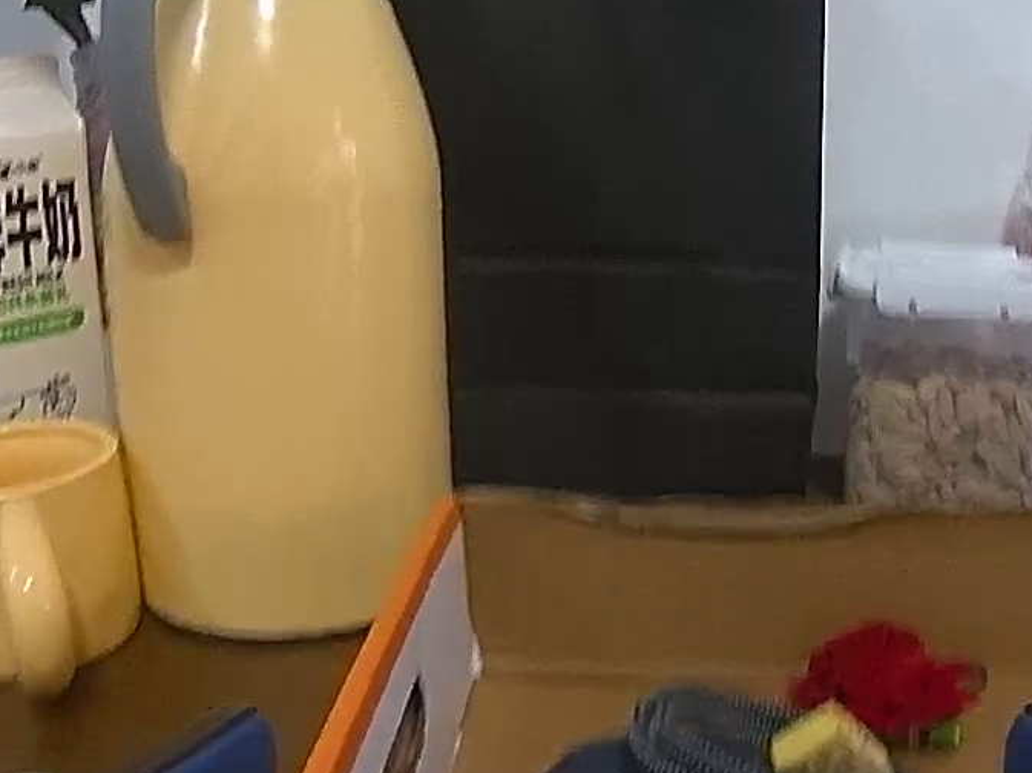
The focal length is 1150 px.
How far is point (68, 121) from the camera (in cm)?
47.3
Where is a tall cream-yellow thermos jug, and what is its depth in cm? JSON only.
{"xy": [270, 178], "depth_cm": 38.2}
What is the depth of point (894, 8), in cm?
60.2
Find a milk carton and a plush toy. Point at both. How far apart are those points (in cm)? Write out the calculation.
Milk carton: at (6, 151), depth ≈ 45.1 cm
Plush toy: at (876, 669), depth ≈ 34.7 cm
Difference in the image plane ≈ 41.3 cm
Depth difference = 45.1 - 34.7 = 10.4 cm
Distance = √(difference in the image plane² + depth difference²) = √(41.3² + 10.4²) = 42.6 cm
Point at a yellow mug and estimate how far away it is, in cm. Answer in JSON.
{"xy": [16, 517], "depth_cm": 35.2}
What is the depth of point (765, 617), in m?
0.392
